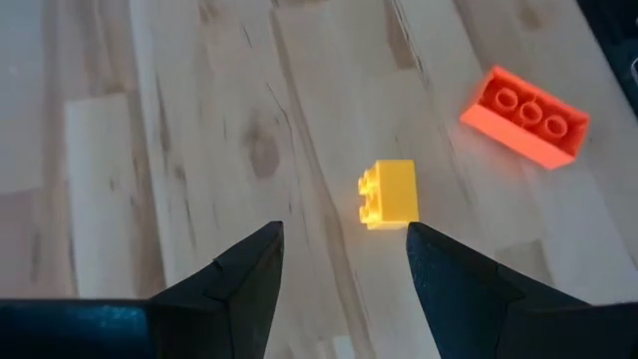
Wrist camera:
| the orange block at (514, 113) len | 2.6 inches |
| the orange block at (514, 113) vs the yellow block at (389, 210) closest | the yellow block |
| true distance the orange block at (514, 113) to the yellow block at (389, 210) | 4.0 inches |
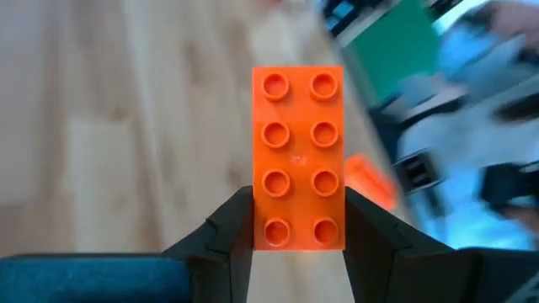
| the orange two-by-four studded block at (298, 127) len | 2.4 inches |
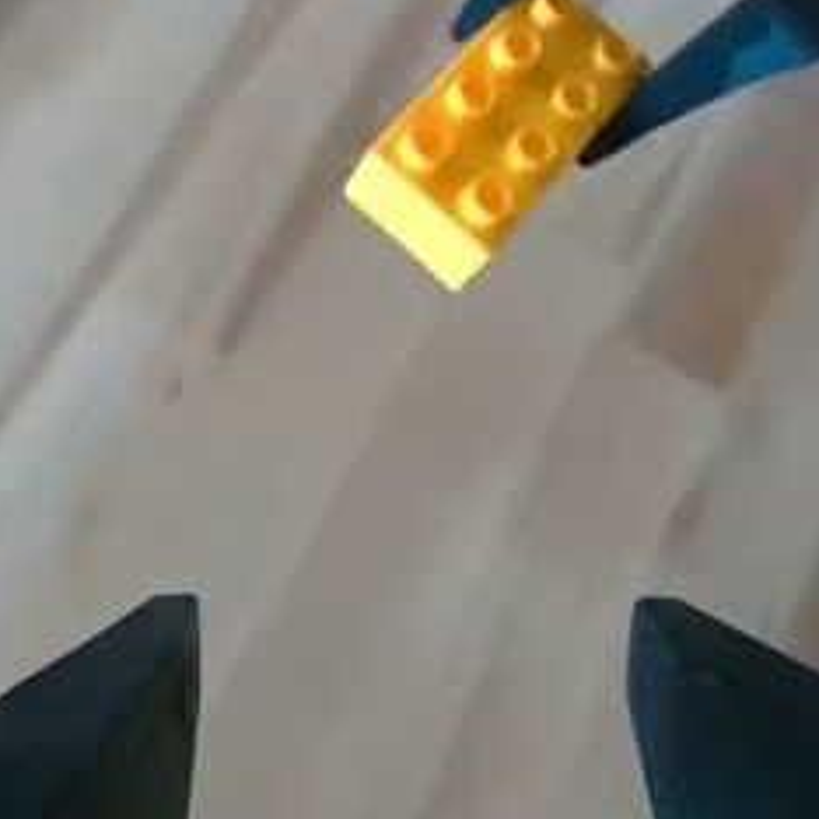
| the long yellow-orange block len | 2.3 inches |
